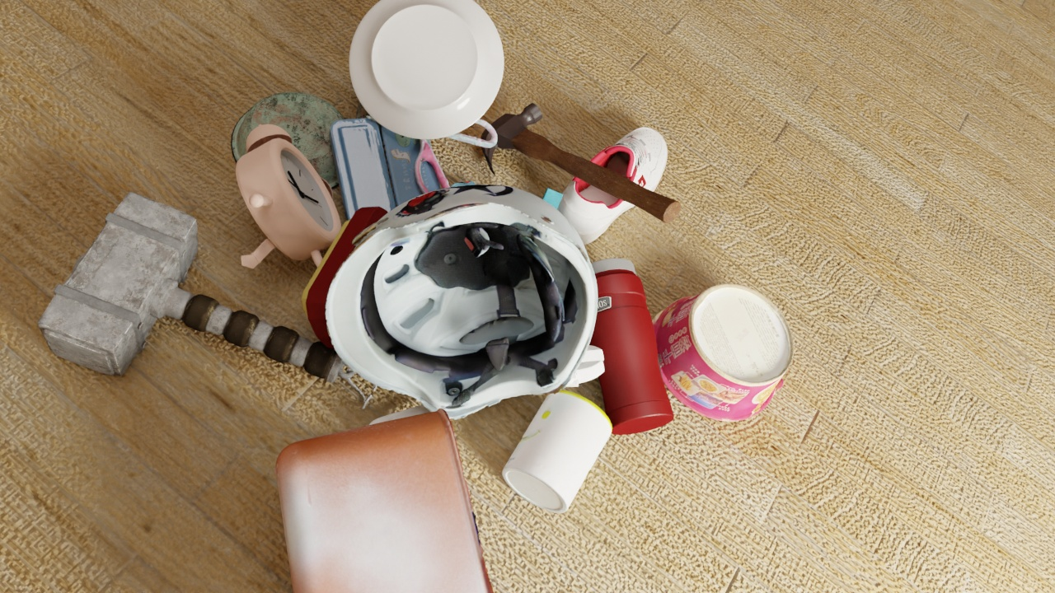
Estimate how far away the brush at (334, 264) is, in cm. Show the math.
Edge pixels: (375, 206), (320, 341)
True size parallel to the image plane ≈ 15.9 cm
Size in the image = √((375 - 320)² + (341 - 206)²) = 146 px
Focal length ≈ 760 px
Depth = focal length · true size / size in the image = 760 · 15.9 / 146 = 82.8 cm
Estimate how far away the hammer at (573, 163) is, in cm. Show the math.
Edge pixels: (494, 120), (680, 205)
True size parallel to the image plane ≈ 25.6 cm
Size in the image = √((680 - 494)² + (205 - 120)²) = 205 px
Depth = focal length · true size / size in the image = 760 · 25.6 / 205 = 94.9 cm
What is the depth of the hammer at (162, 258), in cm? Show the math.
Edge pixels: (65, 281), (362, 394)
True size parallel to the image plane ≈ 33.7 cm
Size in the image = √((362 - 65)² + (394 - 281)²) = 318 px
Depth = focal length · true size / size in the image = 760 · 33.7 / 318 = 80.5 cm
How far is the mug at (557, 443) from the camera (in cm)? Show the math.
Edge pixels: (588, 399), (528, 501)
True size parallel to the image plane ≈ 12.9 cm
Size in the image = √((588 - 528)² + (501 - 399)²) = 118 px
Depth = focal length · true size / size in the image = 760 · 12.9 / 118 = 83.1 cm
